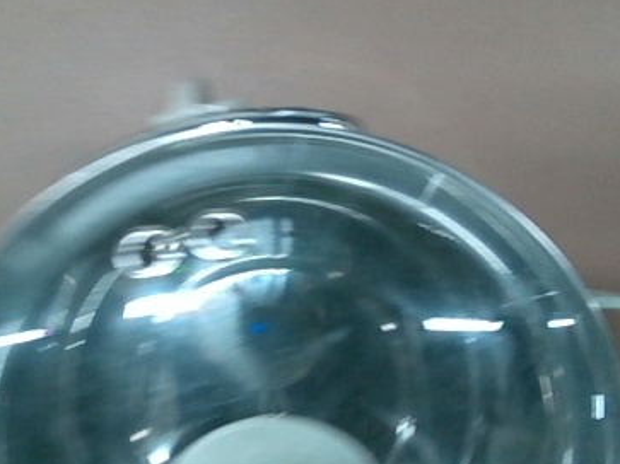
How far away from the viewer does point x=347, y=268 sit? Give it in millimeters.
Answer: 280 mm
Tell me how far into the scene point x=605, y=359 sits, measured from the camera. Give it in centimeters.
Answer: 25 cm
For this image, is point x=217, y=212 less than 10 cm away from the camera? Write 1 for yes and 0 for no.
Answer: 0
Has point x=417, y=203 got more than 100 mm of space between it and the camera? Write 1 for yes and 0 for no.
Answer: 1
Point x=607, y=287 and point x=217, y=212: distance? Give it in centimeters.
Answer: 23 cm
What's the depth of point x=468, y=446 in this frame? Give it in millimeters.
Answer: 288 mm
